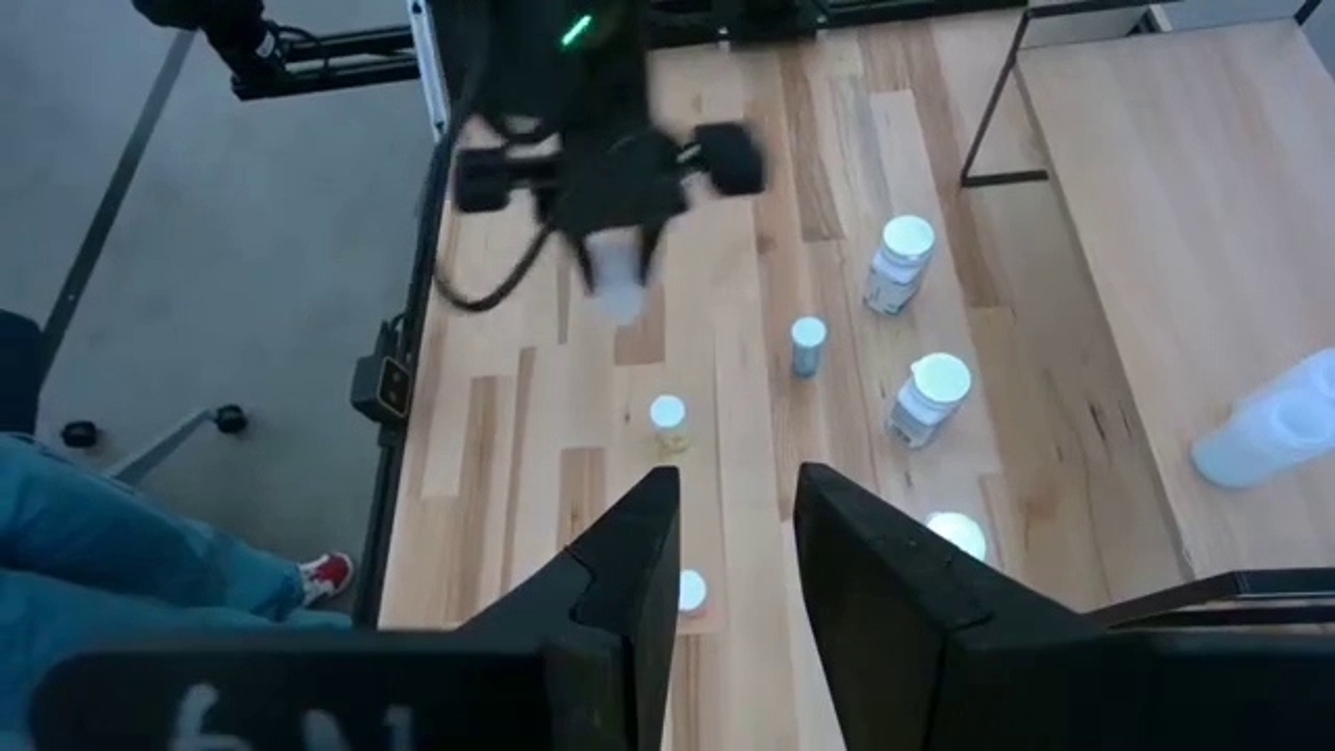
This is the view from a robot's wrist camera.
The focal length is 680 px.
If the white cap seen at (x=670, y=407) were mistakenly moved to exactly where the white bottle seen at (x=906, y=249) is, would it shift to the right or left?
right
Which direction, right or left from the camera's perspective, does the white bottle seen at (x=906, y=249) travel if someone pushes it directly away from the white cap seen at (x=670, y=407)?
right
